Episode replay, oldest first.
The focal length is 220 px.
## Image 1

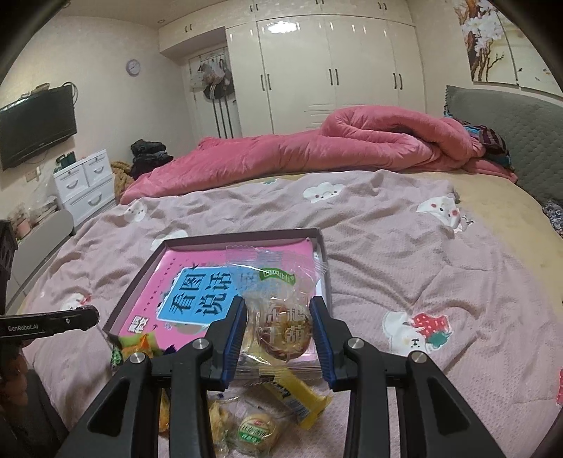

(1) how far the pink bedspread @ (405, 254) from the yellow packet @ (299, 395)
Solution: 25 cm
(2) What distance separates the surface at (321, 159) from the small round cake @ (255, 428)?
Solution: 74 cm
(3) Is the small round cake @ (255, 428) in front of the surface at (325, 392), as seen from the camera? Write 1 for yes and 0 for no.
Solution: 1
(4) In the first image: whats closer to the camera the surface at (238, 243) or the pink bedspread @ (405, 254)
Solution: the pink bedspread @ (405, 254)
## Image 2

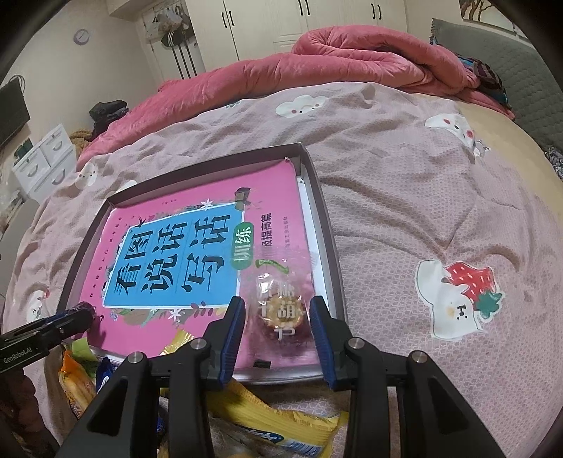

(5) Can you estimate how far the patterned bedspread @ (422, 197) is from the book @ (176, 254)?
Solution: 25 cm
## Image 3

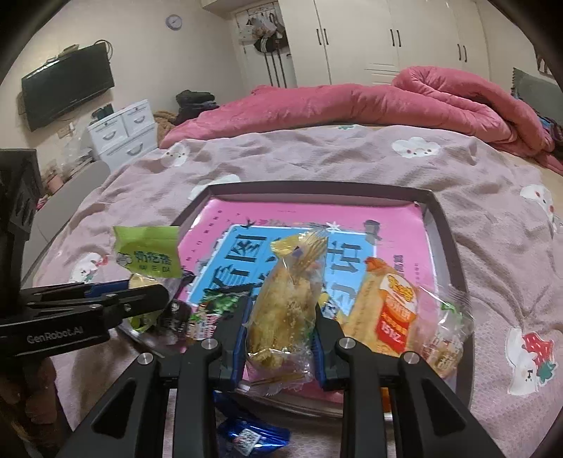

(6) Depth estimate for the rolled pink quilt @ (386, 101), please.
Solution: 46 cm
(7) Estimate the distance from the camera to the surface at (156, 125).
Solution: 125 cm
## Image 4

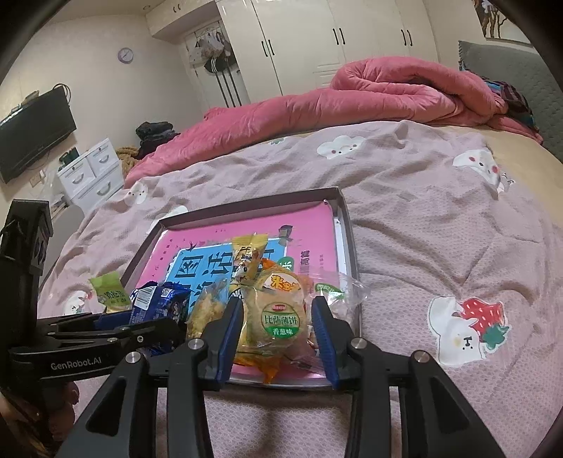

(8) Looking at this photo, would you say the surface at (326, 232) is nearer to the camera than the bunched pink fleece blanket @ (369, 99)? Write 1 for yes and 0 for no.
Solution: 1
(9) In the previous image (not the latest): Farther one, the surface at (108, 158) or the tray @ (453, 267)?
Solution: the surface at (108, 158)
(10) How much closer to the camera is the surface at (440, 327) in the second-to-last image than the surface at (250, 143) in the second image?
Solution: 18 cm
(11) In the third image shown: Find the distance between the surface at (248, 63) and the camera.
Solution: 235 cm
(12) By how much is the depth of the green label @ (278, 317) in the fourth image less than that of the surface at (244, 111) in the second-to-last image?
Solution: 47 cm
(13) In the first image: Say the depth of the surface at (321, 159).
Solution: 69 cm
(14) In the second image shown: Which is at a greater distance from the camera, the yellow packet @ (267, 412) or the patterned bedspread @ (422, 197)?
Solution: the patterned bedspread
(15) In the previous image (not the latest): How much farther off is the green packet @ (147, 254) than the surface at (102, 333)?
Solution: 7 cm
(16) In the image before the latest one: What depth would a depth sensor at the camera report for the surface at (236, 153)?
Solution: 40 cm
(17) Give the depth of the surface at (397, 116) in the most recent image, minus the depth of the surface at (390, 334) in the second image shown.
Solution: 39 cm
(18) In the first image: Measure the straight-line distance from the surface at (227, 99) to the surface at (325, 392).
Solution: 349 cm
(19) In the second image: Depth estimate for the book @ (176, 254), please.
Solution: 19 cm
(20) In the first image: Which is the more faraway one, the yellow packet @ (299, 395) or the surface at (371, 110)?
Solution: the surface at (371, 110)
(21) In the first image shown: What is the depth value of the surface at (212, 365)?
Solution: 7 cm
